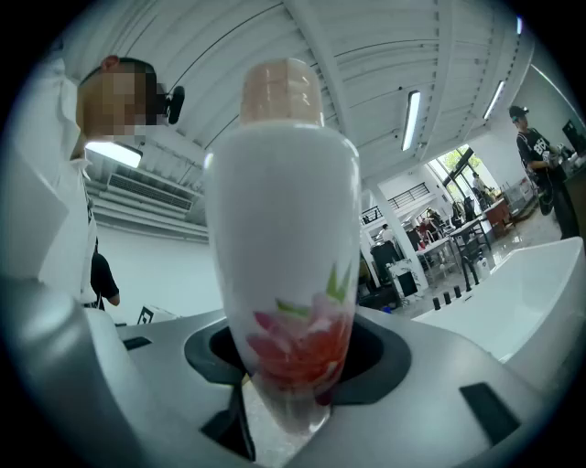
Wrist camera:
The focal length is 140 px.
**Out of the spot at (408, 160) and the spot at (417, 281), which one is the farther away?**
I think the spot at (408, 160).

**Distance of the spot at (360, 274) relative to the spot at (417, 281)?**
Best guess: 1.21 m.

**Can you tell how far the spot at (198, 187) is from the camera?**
About 1.86 m.

